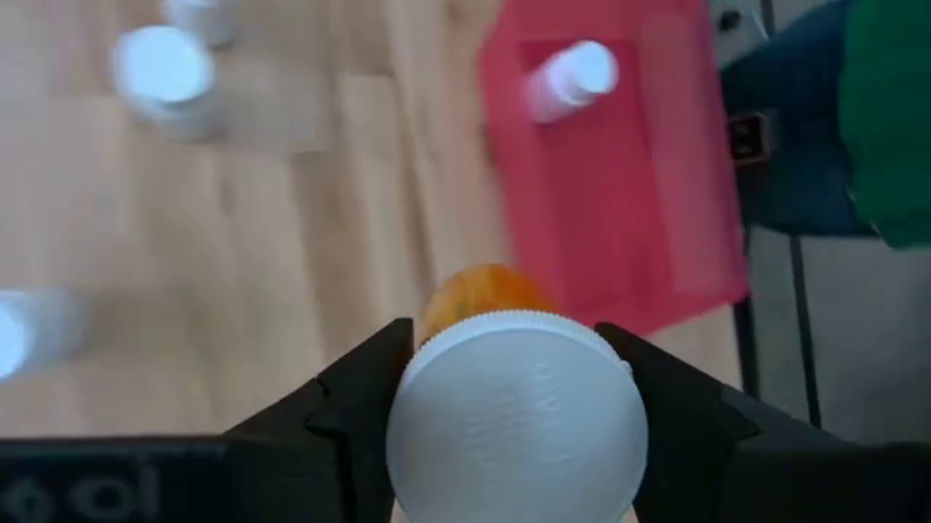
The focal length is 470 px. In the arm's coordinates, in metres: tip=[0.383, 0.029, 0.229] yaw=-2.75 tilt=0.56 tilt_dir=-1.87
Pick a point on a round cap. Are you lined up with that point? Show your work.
Round cap: at (518, 419)
Going straight down, the gripper lands at: (358, 316)
Gap right in the image ≈ -0.014 m, after correcting for the viewing angle (in raw pixels, the point is right of the landing spot)
Gap up in the image ≈ -0.008 m
Image right, in the arm's axes = (cos(yaw), sin(yaw)) = (cos(-2.75), sin(-2.75)) = (-0.924, -0.382)
Image up, in the arm's axes = (-sin(yaw), cos(yaw)) = (0.382, -0.924)
Move = gap right × image right + gap up × image up = -0.014 × (-0.924, -0.382) + (-0.008) × (0.382, -0.924) = (0.010, 0.013) m
Target = tip + move = (0.383, 0.029) + (0.010, 0.013) = (0.393, 0.042) m
Length of the move = √(0.010² + 0.013²) = 0.016 m
Lined up (within 0.02 m)? 0.016 < 0.02, so yes
